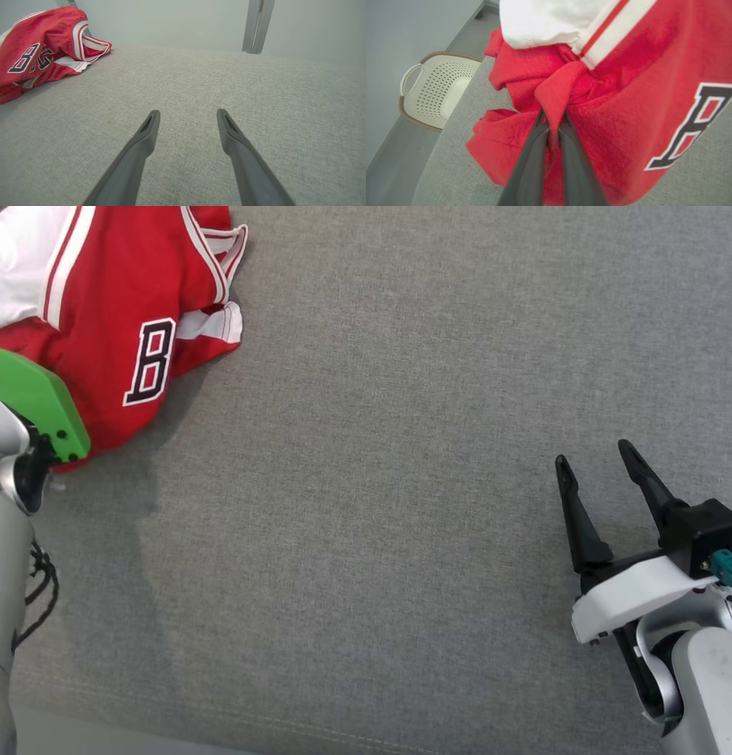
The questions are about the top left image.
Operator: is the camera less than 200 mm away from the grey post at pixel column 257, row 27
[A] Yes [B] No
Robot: [B]
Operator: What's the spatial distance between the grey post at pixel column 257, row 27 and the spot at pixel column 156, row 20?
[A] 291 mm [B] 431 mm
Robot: [B]
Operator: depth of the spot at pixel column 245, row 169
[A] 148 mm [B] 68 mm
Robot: [B]
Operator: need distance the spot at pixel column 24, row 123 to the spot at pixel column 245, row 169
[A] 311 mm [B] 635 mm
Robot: [A]
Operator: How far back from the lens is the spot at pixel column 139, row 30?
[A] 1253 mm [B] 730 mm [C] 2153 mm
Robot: [B]
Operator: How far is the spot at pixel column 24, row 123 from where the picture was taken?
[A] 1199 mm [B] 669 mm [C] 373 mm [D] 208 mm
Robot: [D]
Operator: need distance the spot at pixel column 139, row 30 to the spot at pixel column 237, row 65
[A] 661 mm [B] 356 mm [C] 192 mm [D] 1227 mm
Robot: [A]
